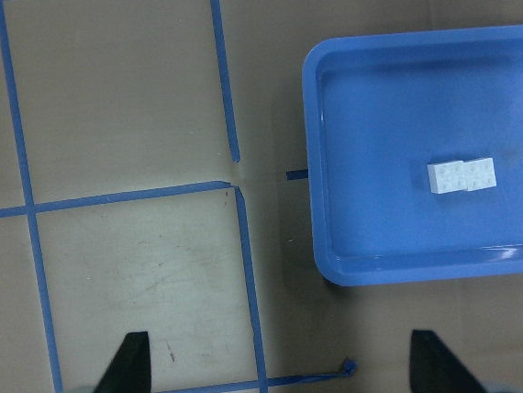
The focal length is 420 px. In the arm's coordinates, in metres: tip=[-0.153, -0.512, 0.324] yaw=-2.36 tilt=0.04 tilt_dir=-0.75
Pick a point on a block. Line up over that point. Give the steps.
Block: pixel (445, 175)
Where the gripper would land: (260, 214)
Gap right in the image: about 0.203 m
Gap up in the image: about 0.043 m
Image right, in the arm's axes = (cos(yaw), sin(yaw)) = (cos(-2.36), sin(-2.36)) = (-0.710, -0.704)
Image up, in the arm's axes = (-sin(yaw), cos(yaw)) = (0.704, -0.710)
Move = gap right * image right + gap up * image up = 0.203 * (-0.710, -0.704) + 0.043 * (0.704, -0.710) = (-0.114, -0.173) m
New position = tip + move = (-0.153, -0.512) + (-0.114, -0.173) = (-0.267, -0.685) m
Distance to move = sqrt((-0.114)^2 + (-0.173)^2) = 0.207 m
Lined up to begin with (within 0.02 m)? 0.207 >= 0.02, so no
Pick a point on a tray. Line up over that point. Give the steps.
Tray: pixel (398, 103)
Where the gripper would land: (260, 214)
Gap right in the image: about 0.158 m
Gap up in the image: about 0.125 m
Image right, in the arm's axes = (cos(yaw), sin(yaw)) = (cos(-2.36), sin(-2.36)) = (-0.710, -0.704)
Image up, in the arm's axes = (-sin(yaw), cos(yaw)) = (0.704, -0.710)
Move = gap right * image right + gap up * image up = 0.158 * (-0.710, -0.704) + 0.125 * (0.704, -0.710) = (-0.024, -0.200) m
New position = tip + move = (-0.153, -0.512) + (-0.024, -0.200) = (-0.177, -0.712) m
Distance to move = sqrt((-0.024)^2 + (-0.200)^2) = 0.201 m
Lined up to begin with (within 0.02 m)? 0.201 >= 0.02, so no
